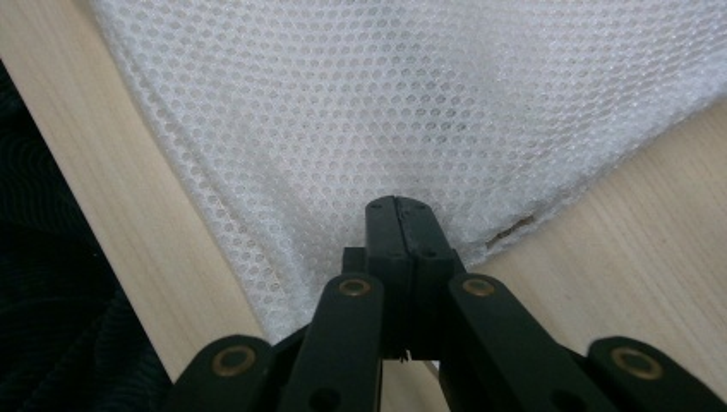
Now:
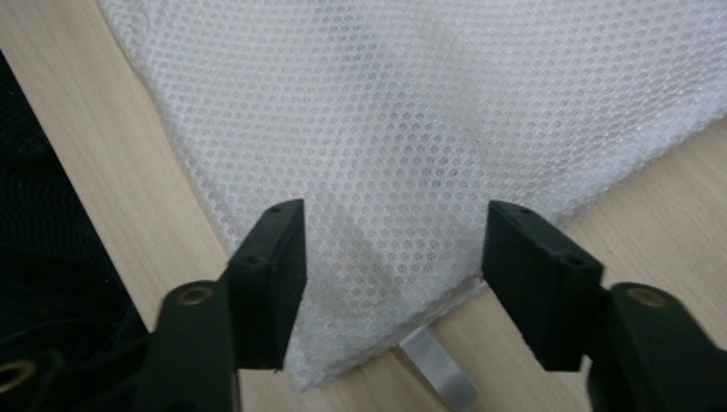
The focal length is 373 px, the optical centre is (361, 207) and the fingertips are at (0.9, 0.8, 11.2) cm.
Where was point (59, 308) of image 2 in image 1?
[40, 285]
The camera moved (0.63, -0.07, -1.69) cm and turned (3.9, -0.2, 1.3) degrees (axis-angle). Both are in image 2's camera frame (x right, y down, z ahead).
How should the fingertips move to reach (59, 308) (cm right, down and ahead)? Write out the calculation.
In image 1: (40, 285)
Lens distortion: small
Corrected for the turn = (40, 285) rotated by (-3.9, 0.2, -1.3) degrees = (39, 319)
Shift in x = 39 - 59 = -20 px
Pixels from centre = 39 - 361 = -322 px
Depth = (focal length · move right - pixels from centre · move ahead) / shift = (373 · 0.63 - (-322) · (-1.69)) / (-20) = (234.99 - 544.18) / (-20) = -309.19 / (-20) = 15.5 cm
Right of the camera = (x - centre x) · depth / focal length = (59 - 361) · 15.5 / 373 = -12.5 cm
Down from the camera = (y - centre y) · depth / focal length = (308 - 207) · 15.5 / 373 = 4.2 cm
Offset = (right, down, depth) - fingertips = (-12.5, 4.2, 15.5) - (0.9, 0.8, 11.2) = (-13.4, 3.4, 4.3) cm
Between the fingers? no
